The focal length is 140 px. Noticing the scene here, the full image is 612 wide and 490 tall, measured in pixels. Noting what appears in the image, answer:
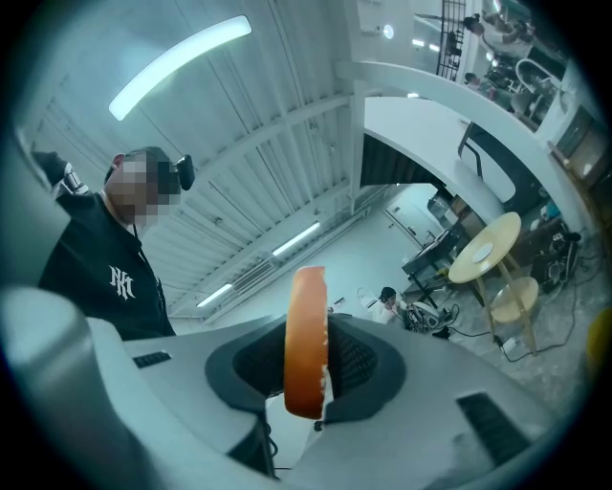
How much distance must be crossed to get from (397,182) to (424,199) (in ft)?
6.572

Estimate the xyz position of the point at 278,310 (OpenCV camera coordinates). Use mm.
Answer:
(-743, 1868, 3790)

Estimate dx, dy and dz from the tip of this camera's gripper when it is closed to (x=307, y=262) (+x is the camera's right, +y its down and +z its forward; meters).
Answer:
(0.067, 0.494, 4.011)

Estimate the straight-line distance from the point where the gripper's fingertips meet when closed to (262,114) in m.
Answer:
1.955

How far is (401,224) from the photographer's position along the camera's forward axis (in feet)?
12.910

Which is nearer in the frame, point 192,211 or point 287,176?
point 192,211

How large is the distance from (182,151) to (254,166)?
0.903m

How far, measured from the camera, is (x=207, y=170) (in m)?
1.314

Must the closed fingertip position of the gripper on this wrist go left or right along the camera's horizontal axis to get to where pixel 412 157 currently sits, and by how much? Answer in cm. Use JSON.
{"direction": "right", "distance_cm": 139.4}

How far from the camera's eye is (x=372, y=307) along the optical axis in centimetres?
322.7

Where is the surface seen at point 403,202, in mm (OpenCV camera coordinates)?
(3217, -1360, 4138)

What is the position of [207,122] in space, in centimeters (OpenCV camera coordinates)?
(-97.9, -122.4, 102.8)

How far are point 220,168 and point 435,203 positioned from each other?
3616 millimetres

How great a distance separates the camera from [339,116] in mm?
1702

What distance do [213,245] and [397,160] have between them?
399.9 centimetres

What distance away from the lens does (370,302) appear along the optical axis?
3305mm

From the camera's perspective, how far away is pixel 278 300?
3884mm

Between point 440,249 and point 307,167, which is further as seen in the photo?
point 307,167

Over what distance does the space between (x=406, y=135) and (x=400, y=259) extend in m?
3.135

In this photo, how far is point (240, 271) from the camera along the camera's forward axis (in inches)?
136.71

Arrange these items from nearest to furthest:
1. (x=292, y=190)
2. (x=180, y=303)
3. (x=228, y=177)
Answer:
(x=228, y=177) → (x=292, y=190) → (x=180, y=303)

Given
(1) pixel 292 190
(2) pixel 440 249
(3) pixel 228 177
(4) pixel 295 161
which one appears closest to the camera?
(2) pixel 440 249

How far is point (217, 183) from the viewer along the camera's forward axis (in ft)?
5.316

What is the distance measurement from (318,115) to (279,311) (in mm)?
4343

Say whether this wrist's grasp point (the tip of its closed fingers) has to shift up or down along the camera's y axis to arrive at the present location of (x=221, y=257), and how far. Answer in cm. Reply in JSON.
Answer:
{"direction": "down", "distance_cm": 24.1}

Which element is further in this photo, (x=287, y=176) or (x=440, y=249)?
(x=287, y=176)

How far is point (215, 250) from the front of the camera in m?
2.483
